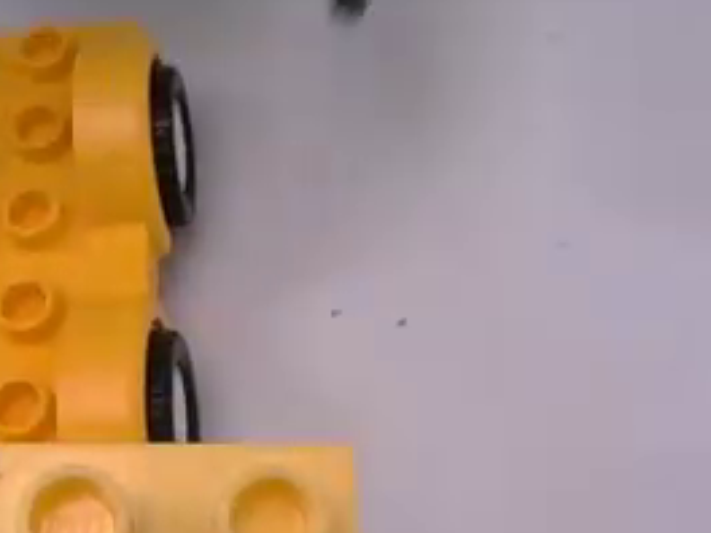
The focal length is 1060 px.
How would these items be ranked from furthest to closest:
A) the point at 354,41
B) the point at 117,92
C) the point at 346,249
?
the point at 354,41
the point at 346,249
the point at 117,92

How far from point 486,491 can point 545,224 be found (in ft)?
0.153

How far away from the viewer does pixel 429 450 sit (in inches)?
6.48

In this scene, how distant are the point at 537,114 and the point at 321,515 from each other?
0.118m

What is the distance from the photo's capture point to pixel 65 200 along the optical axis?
0.163 m

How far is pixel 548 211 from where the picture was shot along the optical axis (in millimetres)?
184

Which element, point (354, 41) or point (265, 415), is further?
point (354, 41)

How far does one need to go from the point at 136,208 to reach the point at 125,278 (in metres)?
0.011

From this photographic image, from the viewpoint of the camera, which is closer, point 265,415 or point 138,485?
point 138,485

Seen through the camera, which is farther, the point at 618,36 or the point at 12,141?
the point at 618,36

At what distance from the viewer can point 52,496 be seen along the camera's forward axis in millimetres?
87

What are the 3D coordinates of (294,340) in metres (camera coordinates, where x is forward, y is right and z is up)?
(0.174, -0.010, -0.012)

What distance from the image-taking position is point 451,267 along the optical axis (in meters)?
0.179

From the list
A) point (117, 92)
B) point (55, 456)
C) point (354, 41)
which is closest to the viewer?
point (55, 456)

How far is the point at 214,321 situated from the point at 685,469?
0.075 metres

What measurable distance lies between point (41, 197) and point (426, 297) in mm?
64

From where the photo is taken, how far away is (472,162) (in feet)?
0.619

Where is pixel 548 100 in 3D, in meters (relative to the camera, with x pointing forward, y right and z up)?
(0.194, 0.032, 0.028)

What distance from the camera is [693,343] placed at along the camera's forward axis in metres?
0.172

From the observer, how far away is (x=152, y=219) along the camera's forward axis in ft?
0.532

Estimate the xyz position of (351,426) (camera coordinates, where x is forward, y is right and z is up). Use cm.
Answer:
(16.7, -0.1, -2.5)

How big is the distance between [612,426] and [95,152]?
0.288 ft

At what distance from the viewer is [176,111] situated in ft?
0.557
